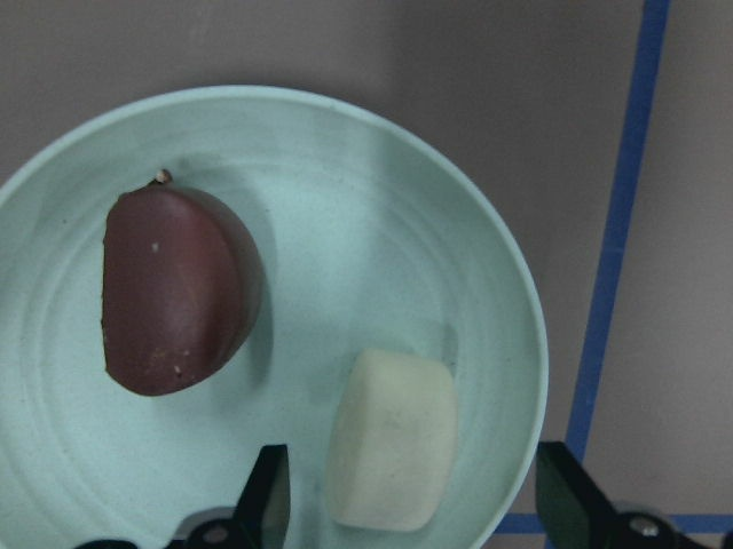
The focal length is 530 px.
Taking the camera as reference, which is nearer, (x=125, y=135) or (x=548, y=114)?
(x=125, y=135)

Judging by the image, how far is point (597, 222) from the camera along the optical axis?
204 millimetres

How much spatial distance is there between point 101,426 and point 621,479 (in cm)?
21.3

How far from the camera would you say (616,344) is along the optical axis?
0.216 m

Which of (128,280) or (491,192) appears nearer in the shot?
(128,280)

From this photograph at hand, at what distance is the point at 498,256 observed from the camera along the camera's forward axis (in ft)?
0.591

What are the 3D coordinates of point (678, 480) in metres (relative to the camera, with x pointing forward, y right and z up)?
(0.234, 0.136, -0.092)

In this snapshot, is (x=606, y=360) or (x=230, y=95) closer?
(x=230, y=95)

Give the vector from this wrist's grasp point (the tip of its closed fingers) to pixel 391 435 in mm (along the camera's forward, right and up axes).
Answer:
(8, -6, 7)

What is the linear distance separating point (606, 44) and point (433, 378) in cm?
13.5

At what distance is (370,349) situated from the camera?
190 mm

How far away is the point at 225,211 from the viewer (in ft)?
0.543

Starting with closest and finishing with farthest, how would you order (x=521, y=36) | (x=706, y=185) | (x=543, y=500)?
1. (x=543, y=500)
2. (x=521, y=36)
3. (x=706, y=185)

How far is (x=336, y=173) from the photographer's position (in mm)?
181

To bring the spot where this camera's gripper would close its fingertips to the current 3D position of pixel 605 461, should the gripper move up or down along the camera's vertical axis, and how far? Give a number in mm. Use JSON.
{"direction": "down", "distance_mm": 22}

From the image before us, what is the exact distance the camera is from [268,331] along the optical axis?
0.634 feet

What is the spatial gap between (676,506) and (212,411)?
0.207 m

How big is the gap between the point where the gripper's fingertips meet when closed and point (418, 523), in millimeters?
32

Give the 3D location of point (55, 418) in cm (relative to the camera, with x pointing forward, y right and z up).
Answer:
(18.7, -11.2, -5.1)

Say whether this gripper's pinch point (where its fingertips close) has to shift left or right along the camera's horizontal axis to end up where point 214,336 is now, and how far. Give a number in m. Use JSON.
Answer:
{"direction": "left", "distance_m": 0.057}

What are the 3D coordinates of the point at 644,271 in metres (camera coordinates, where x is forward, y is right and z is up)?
(0.211, 0.109, 0.001)

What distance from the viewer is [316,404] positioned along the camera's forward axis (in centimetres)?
20.1

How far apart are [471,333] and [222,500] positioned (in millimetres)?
115

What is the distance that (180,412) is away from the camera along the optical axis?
0.195 metres

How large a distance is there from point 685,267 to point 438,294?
104 millimetres

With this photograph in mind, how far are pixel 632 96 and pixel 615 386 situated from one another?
11.5 centimetres

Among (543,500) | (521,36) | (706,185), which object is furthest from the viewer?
(706,185)
